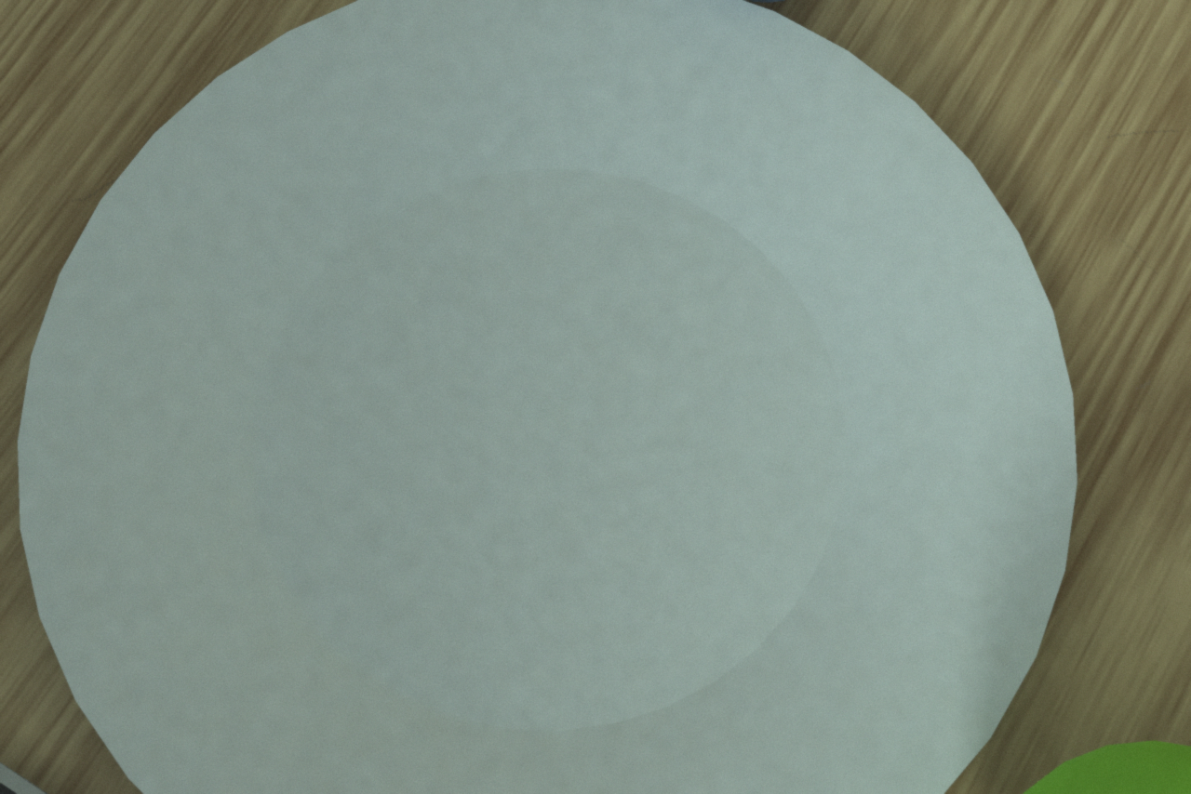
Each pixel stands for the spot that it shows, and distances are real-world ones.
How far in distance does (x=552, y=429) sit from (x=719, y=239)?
0.07 m

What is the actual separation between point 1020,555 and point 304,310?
0.19 metres

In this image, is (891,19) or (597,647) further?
(891,19)

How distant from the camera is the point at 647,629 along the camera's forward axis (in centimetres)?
45.8

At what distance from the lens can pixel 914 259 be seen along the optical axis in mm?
484

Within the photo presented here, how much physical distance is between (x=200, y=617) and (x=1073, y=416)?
0.22m

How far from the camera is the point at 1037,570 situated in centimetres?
45.1

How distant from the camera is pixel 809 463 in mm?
473

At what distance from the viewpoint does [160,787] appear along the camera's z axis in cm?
43.3

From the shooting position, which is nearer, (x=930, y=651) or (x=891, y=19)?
(x=930, y=651)

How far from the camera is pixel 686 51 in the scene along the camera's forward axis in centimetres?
50.3

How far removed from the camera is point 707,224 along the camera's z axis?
1.627 feet

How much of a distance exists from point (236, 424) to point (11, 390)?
0.06m

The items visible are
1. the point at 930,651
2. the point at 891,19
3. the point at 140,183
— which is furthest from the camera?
the point at 891,19

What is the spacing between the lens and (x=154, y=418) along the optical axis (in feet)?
1.54

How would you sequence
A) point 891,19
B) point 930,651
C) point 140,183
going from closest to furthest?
point 930,651 < point 140,183 < point 891,19

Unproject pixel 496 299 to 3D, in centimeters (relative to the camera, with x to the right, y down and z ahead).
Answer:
(-2.6, -2.5, 48.8)

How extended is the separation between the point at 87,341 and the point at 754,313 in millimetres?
169

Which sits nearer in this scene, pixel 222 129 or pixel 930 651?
pixel 930 651

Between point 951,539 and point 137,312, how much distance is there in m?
0.21

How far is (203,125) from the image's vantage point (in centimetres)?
49.4

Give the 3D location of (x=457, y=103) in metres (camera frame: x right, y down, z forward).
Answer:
(-0.037, -0.078, 0.502)

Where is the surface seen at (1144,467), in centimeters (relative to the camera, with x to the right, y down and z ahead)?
(13.8, 1.8, 47.6)
